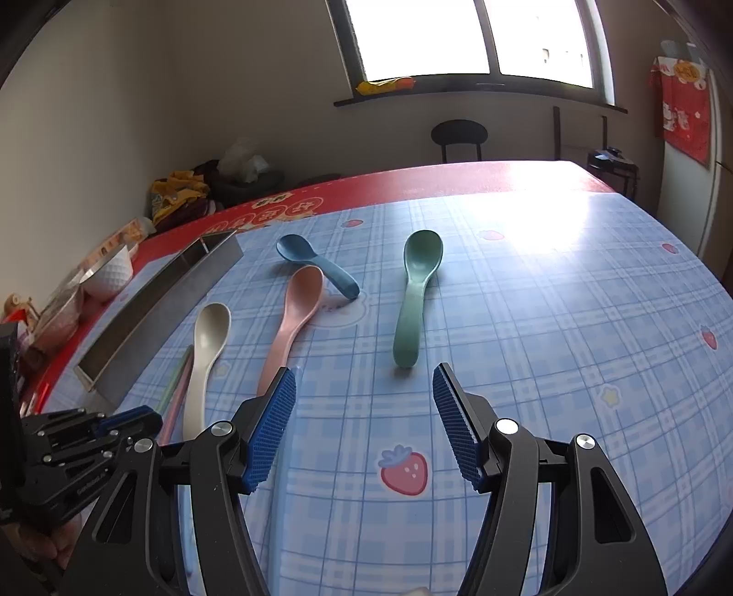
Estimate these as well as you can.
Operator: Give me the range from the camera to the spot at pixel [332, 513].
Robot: 11.6 cm from the camera.
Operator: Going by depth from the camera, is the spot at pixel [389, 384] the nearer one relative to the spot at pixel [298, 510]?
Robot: nope
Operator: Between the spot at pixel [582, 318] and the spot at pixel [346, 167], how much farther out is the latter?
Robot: 104.4 cm farther.
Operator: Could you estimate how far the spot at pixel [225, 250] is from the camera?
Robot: It's roughly 34.1 cm from the lens.
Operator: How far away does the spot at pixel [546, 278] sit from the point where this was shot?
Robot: It's 21.1 cm away.
